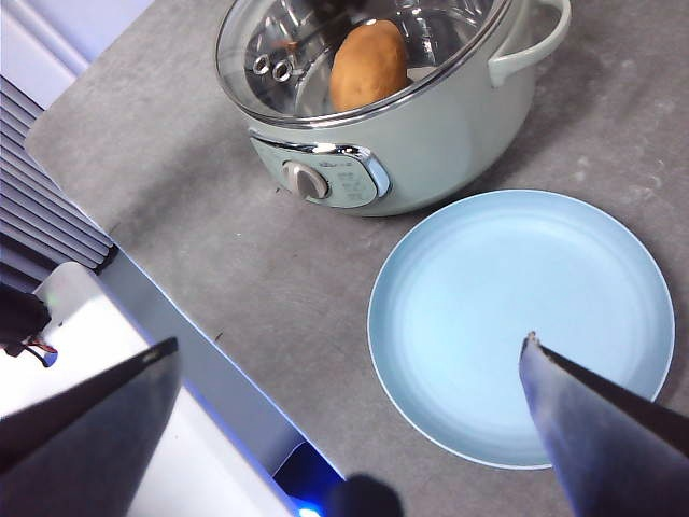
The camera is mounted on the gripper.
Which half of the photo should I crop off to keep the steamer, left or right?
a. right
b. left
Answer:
b. left
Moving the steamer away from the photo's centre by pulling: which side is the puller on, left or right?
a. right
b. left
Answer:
a. right
